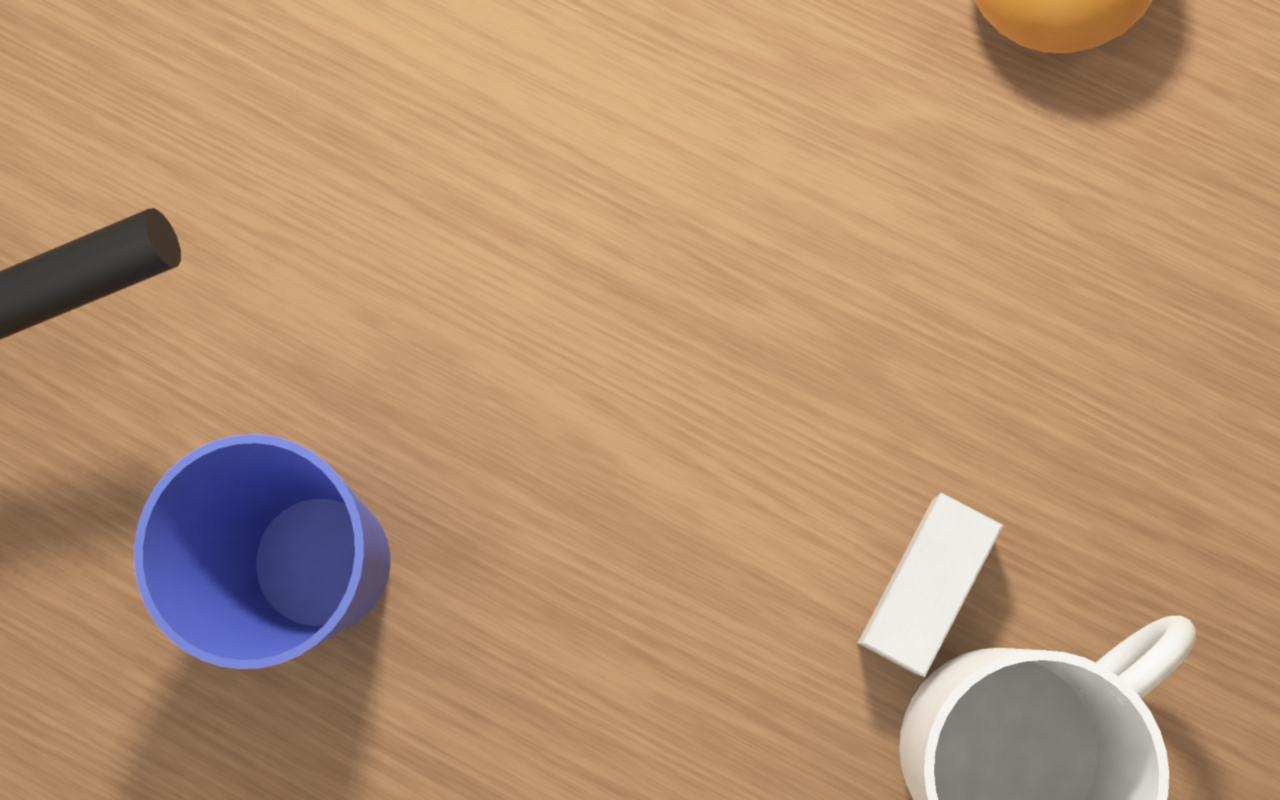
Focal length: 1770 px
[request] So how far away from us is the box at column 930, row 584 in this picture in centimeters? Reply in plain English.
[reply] The distance from the camera to the box at column 930, row 584 comes out to 64.7 centimetres.
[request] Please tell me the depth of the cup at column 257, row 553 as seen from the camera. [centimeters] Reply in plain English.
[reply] From the lens, the cup at column 257, row 553 is about 70.2 centimetres away.
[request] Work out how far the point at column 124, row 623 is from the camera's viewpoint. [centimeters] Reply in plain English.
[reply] The range from the camera to the point at column 124, row 623 is 70.6 centimetres.
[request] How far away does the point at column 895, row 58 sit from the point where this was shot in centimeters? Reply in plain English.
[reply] Along the camera's viewing axis, the point at column 895, row 58 is 71.3 centimetres out.
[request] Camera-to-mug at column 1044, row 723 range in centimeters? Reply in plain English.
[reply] The estimated depth of the mug at column 1044, row 723 from the camera is 67.1 centimetres.
